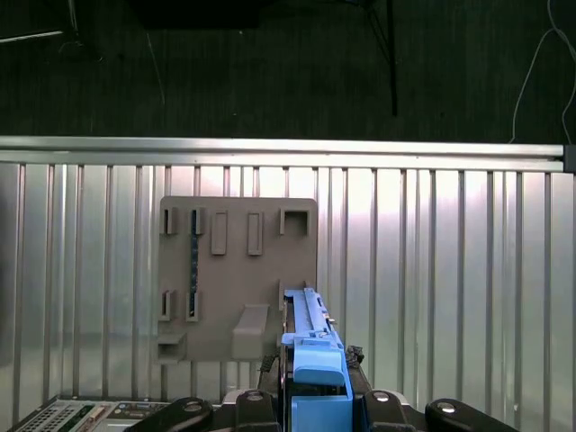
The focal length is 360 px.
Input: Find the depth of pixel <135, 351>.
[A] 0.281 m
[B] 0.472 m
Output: [B]
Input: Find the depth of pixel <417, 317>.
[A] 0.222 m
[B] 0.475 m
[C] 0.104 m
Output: [B]
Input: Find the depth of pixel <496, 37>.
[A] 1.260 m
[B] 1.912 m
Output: [A]
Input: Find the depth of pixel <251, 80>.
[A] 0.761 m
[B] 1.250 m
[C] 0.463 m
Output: [B]
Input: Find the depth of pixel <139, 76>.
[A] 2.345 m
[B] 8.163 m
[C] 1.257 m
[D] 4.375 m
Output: [C]
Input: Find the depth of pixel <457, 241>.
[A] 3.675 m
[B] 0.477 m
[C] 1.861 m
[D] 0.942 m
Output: [B]
